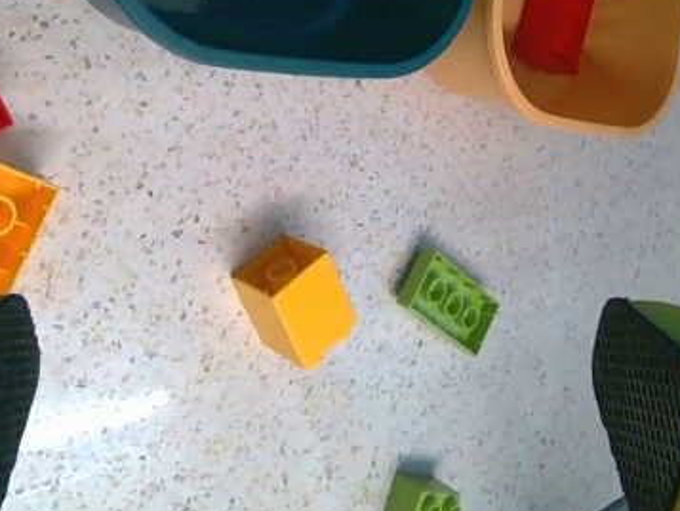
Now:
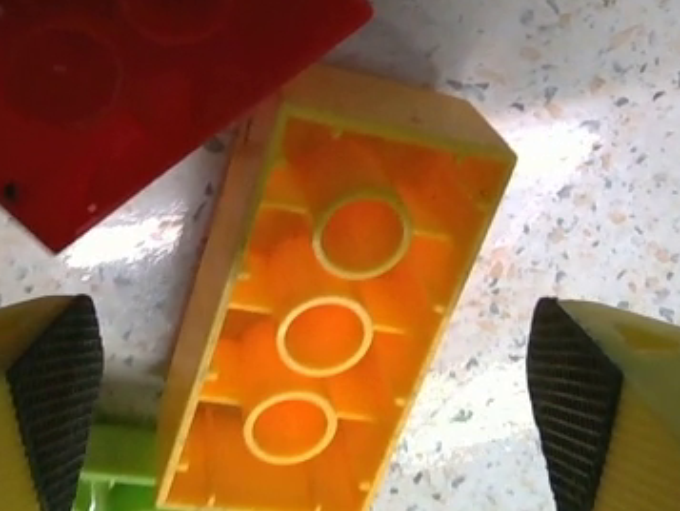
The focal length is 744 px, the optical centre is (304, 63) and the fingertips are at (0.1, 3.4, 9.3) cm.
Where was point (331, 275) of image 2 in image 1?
out of view
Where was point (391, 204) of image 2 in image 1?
[9, 203]
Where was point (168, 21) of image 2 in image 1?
out of view
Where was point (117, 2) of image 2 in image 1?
out of view
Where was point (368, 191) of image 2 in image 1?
[1, 195]
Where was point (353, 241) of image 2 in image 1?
out of view
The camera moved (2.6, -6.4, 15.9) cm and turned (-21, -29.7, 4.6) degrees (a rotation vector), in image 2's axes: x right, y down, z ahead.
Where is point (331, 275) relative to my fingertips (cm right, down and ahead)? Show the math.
In image 1: out of view, so can't triangulate
Depth by eye: about 9.8 cm
Right of the camera = (x - centre x) * depth / focal length = (331 - 304) * 9.8 / 744 = 0.4 cm
Down from the camera = (y - centre y) * depth / focal length = (275 - 63) * 9.8 / 744 = 2.8 cm
From the fingertips = (right, down, depth) - fingertips = (0.4, 2.8, 9.8) - (0.1, 3.4, 9.3) = (0.3, -0.6, 0.5) cm
Between the fingers? maybe
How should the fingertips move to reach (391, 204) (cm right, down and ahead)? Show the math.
In image 1: (9, 203)
Lens distortion: small
With the camera's turn undone = (9, 203) rotated by (21, 29.7, -4.6) degrees = (414, -72)
Disparity in y = -72 - 204 = -276 px
Pixels from centre = -72 - 63 = -135 px
Depth = (focal length * move down - pixels from centre * move ahead) / disparity = (744 * (-6.4) - (-135) * 15.9) / (-276) = (-4761.6 - (-2146.5)) / (-276) = -2615.1 / (-276) = 9.5 cm
Right of the camera = (x - centre x) * depth / focal length = (391 - 304) * 9.5 / 744 = 1.1 cm
Down from the camera = (y - centre y) * depth / focal length = (204 - 63) * 9.5 / 744 = 1.8 cm
From the fingertips = (right, down, depth) - fingertips = (1.1, 1.8, 9.5) - (0.1, 3.4, 9.3) = (1.0, -1.6, 0.2) cm
Between the fingers? maybe
